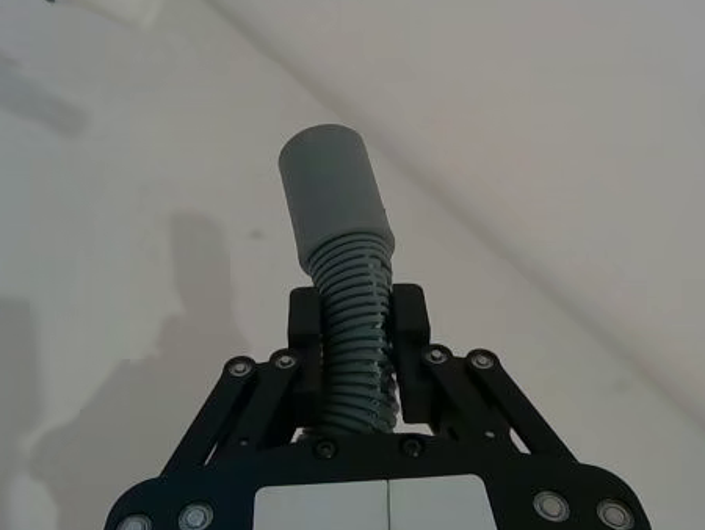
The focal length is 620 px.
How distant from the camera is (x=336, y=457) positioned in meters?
0.120

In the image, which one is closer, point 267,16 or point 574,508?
point 574,508

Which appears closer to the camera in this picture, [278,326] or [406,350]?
[406,350]

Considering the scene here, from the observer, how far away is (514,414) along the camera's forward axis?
0.451ft

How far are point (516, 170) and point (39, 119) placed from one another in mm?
306

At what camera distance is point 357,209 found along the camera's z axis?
0.526 ft

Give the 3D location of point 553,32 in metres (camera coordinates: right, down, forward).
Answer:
(0.125, -0.144, 0.377)

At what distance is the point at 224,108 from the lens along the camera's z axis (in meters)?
0.353

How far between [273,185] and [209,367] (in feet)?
0.399

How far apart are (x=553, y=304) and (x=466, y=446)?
33.3 centimetres

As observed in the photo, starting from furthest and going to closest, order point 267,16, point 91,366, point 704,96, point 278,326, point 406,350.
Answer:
point 267,16, point 704,96, point 278,326, point 91,366, point 406,350

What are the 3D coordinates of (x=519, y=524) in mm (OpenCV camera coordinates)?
(28, 44, 107)

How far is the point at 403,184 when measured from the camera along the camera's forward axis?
1.360 ft

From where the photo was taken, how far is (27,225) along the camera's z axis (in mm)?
240

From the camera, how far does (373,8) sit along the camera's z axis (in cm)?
42.2

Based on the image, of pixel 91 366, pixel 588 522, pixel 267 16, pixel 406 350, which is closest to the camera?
pixel 588 522

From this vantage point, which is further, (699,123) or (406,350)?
(699,123)

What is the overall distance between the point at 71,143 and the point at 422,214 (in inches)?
8.66

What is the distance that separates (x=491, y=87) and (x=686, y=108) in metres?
0.119

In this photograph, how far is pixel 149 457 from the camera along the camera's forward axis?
0.713 feet

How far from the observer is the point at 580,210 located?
0.429 meters

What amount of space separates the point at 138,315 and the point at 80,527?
0.081 m

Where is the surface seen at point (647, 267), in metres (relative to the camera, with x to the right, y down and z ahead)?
(0.203, 0.001, 0.429)
